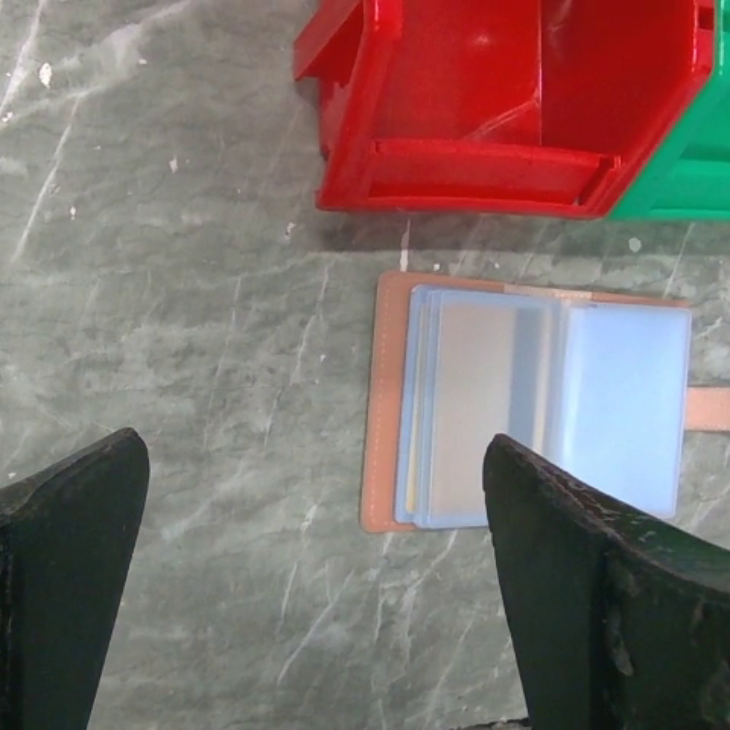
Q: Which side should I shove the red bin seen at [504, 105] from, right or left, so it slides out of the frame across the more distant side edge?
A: right
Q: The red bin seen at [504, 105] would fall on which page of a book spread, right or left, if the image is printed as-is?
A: right
